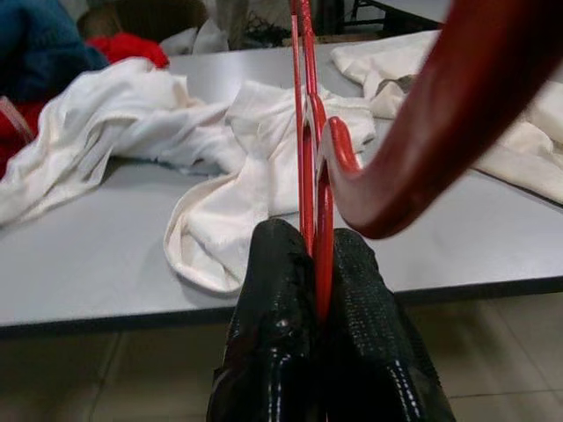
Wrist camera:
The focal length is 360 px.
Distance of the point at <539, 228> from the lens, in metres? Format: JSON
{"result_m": 0.248}

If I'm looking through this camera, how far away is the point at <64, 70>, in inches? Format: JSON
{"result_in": 17.5}

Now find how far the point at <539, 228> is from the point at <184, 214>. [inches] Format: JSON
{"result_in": 9.8}

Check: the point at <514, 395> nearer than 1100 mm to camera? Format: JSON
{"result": true}

